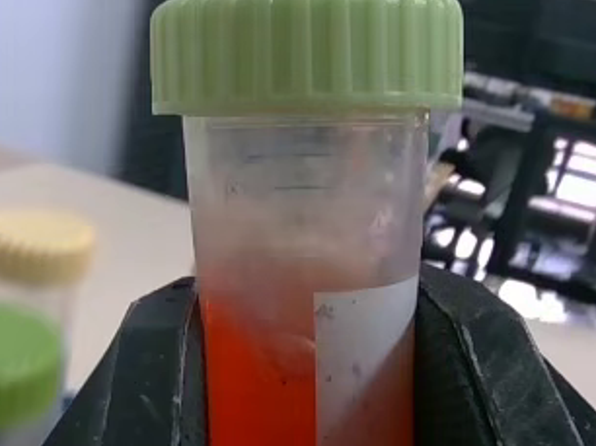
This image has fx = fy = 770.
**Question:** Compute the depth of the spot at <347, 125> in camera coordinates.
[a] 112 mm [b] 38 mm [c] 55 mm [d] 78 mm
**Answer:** [d] 78 mm

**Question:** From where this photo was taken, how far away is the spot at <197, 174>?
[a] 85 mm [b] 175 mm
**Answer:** [a] 85 mm

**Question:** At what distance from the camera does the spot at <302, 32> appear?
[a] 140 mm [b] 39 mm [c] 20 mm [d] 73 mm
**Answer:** [d] 73 mm

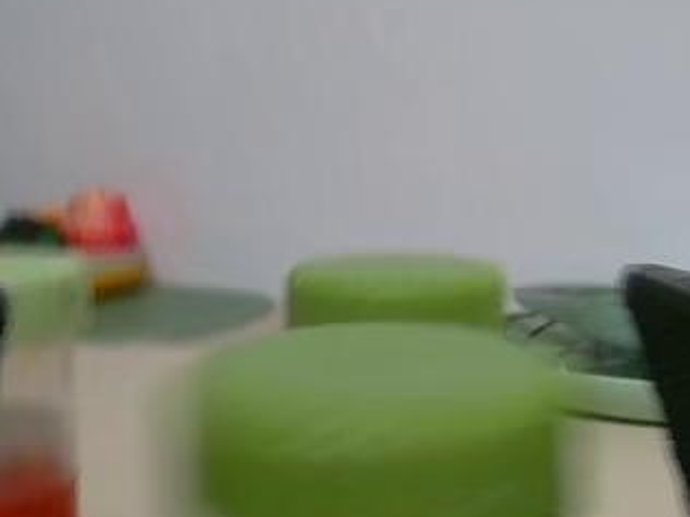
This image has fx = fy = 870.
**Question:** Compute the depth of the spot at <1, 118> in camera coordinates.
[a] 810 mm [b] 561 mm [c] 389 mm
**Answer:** [a] 810 mm

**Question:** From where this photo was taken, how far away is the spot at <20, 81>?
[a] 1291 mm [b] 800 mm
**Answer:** [b] 800 mm

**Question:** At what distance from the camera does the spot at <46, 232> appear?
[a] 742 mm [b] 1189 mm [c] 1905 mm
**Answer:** [a] 742 mm

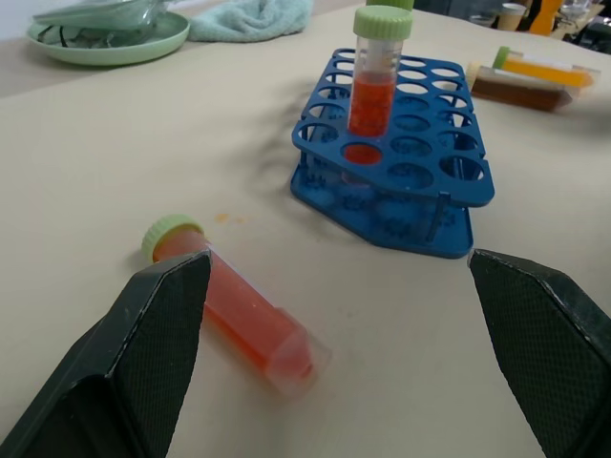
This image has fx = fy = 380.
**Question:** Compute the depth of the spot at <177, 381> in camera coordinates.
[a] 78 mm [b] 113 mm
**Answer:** [a] 78 mm

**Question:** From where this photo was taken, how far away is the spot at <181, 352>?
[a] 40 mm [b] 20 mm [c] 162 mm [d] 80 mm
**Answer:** [d] 80 mm

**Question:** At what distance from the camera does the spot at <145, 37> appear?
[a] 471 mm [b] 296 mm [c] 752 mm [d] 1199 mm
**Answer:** [a] 471 mm

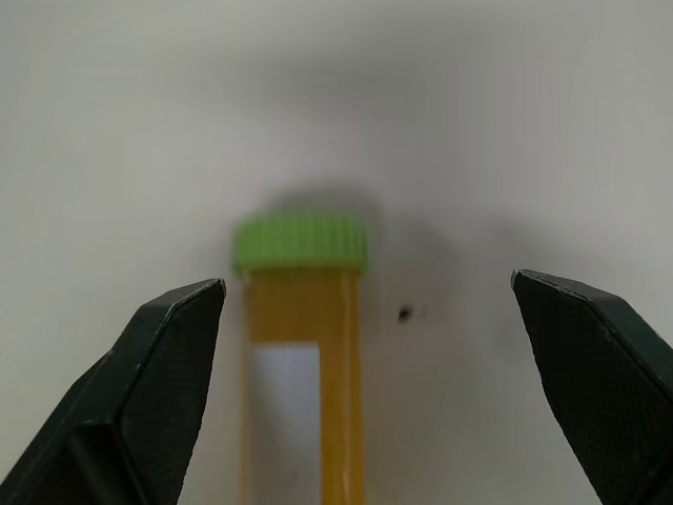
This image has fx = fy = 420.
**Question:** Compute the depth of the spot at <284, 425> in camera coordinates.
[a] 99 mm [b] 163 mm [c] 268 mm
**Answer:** [a] 99 mm

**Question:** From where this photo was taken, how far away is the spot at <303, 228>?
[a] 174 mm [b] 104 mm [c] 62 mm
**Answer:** [b] 104 mm

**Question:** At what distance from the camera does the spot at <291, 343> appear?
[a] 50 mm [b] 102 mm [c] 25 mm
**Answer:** [b] 102 mm

